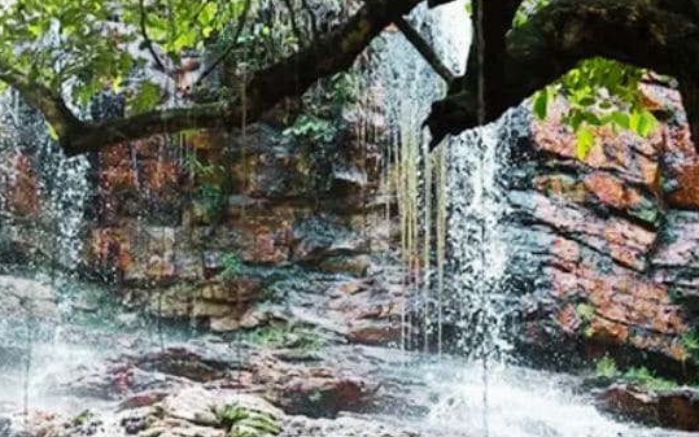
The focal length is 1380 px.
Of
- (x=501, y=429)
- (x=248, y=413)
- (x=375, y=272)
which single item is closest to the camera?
(x=248, y=413)

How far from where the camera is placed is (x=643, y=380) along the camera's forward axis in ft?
54.6

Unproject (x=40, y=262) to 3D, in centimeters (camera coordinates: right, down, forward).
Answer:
(-404, 57, 1788)

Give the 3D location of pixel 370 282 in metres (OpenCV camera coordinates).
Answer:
(0.26, 0.81, 17.68)

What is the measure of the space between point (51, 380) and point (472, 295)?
5.49 meters

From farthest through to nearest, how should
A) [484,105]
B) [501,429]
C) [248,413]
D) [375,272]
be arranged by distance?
1. [375,272]
2. [501,429]
3. [248,413]
4. [484,105]

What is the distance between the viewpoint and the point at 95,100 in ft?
58.2

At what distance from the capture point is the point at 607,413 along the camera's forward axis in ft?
52.0

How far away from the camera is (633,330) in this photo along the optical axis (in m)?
17.4

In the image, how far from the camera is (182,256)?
18017 millimetres

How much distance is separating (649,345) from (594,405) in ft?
5.46

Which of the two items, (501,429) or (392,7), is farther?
(501,429)

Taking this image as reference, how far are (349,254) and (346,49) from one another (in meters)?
12.3

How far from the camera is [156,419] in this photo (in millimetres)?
11897

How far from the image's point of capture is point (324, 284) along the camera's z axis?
17623 millimetres

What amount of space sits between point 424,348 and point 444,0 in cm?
1200

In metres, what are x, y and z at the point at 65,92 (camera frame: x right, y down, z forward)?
(-3.40, -1.52, 16.49)

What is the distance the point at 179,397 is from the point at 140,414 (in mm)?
566

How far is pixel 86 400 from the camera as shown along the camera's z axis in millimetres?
14996

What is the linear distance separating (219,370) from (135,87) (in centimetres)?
442

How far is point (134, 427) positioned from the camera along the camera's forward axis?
11892 mm

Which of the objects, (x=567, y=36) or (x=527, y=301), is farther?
(x=527, y=301)

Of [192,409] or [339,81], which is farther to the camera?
[339,81]
